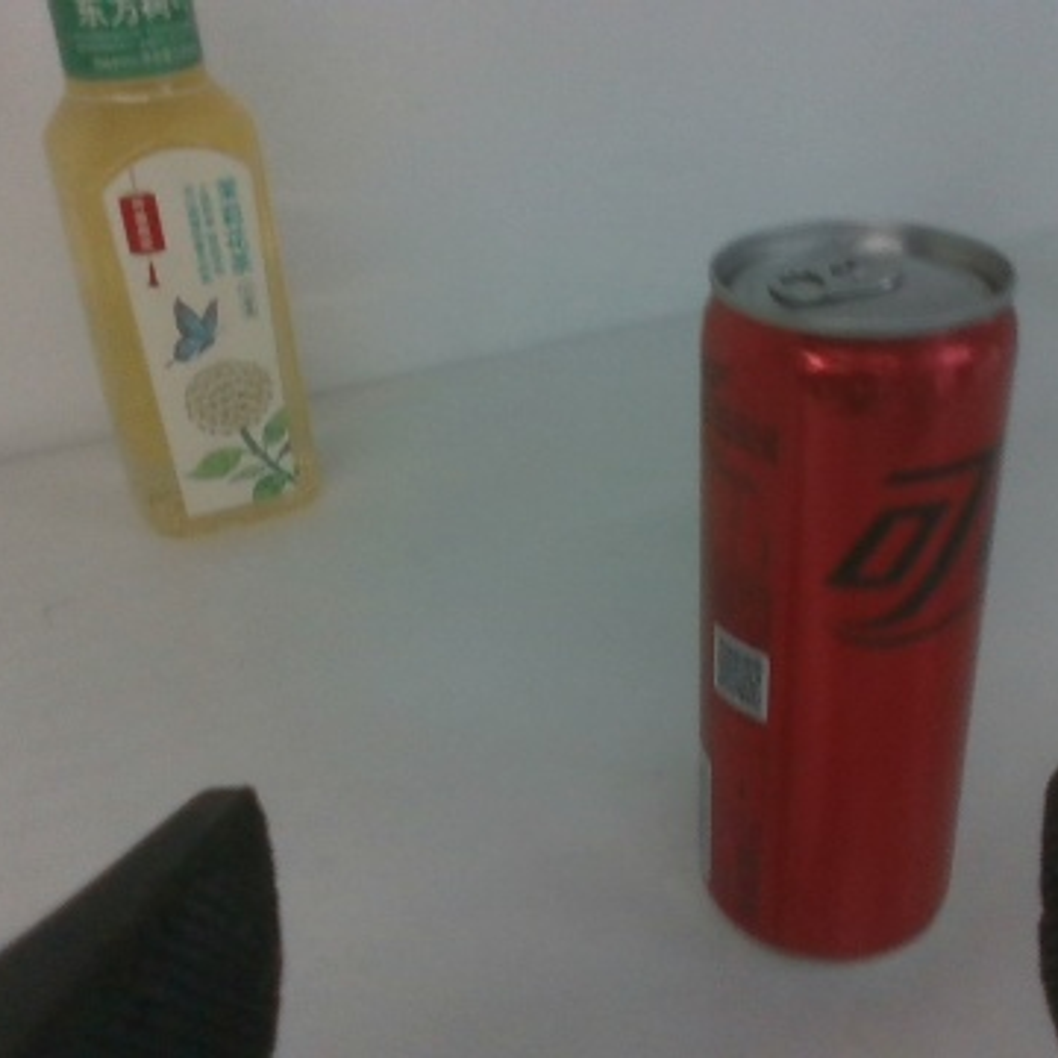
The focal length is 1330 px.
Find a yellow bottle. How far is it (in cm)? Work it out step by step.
Position in the image: (183, 280)
Endpoints: (81, 275), (277, 236)
Size in the image = √((277 - 81)² + (275 - 236)²) = 200 px
True size ≈ 5.9 cm
Depth = focal length · true size / size in the image = 1330 · 5.9 / 200 = 39.2 cm
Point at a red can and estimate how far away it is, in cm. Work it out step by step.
Position in the image: (859, 589)
Endpoints: (700, 590), (983, 590)
Size in the image = 983 - 700 = 283 px
True size ≈ 5.3 cm
Depth = focal length · true size / size in the image = 1330 · 5.3 / 283 = 24.9 cm
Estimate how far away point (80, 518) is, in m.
0.502
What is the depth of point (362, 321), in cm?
55.4
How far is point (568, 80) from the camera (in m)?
0.547
